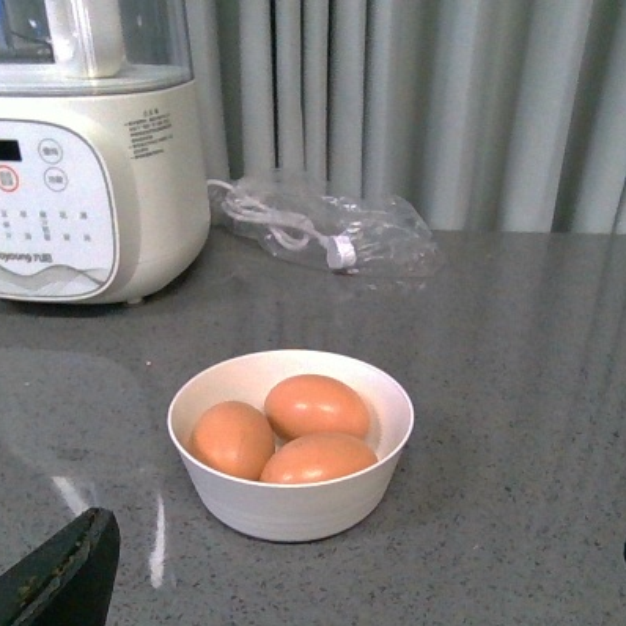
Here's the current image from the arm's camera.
From the hand's current position, the white bowl at (261, 510) is to the left.
For the fingertips to be even with the egg at (316, 456), the arm must advance fifteen centimetres.
Counting only the direction the gripper points, the white bowl at (261, 510) is ahead of the jaw tips by thirteen centimetres.
